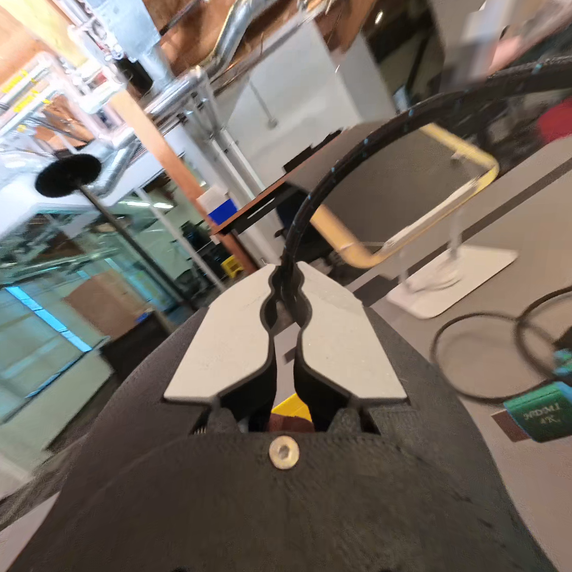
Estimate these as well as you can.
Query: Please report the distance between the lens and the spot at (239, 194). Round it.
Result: About 440 cm.
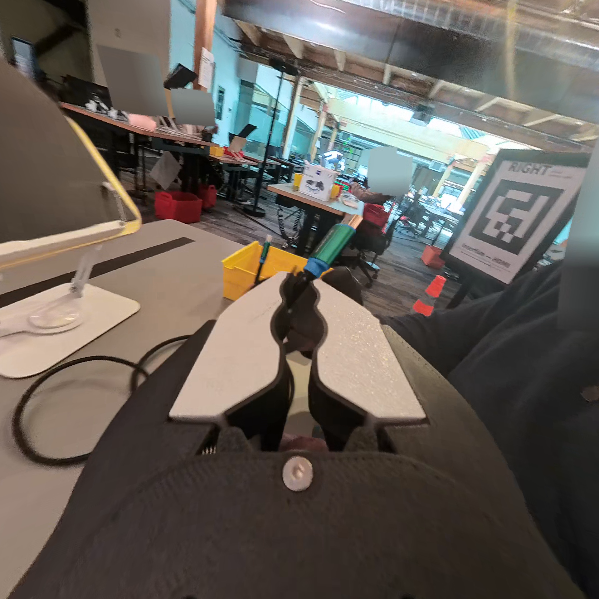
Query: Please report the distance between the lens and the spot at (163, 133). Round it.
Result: About 211 cm.
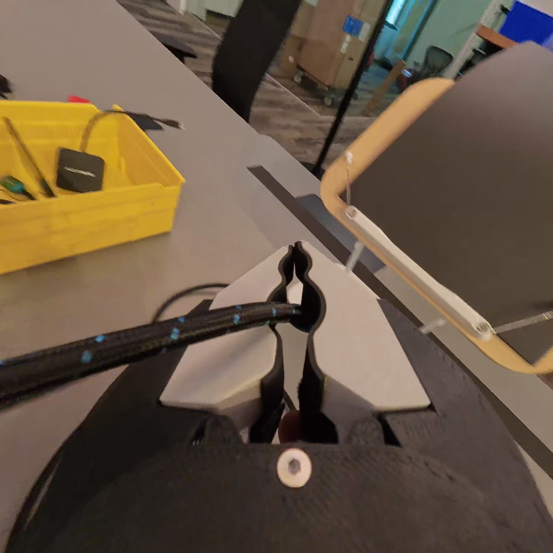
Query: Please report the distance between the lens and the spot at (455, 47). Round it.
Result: About 447 cm.
